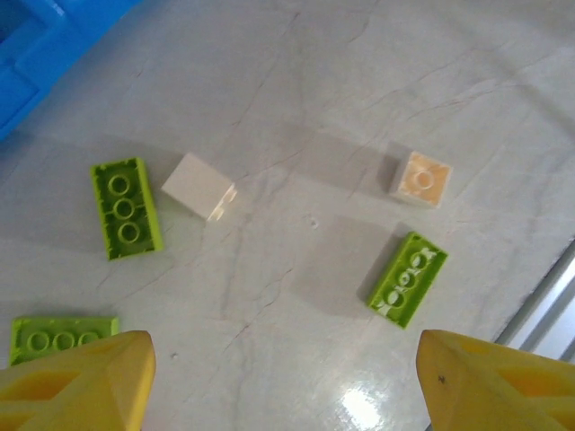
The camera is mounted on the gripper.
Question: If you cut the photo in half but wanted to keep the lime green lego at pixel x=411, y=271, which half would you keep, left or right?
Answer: Right.

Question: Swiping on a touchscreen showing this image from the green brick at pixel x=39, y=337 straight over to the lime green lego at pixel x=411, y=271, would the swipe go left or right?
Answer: Right.

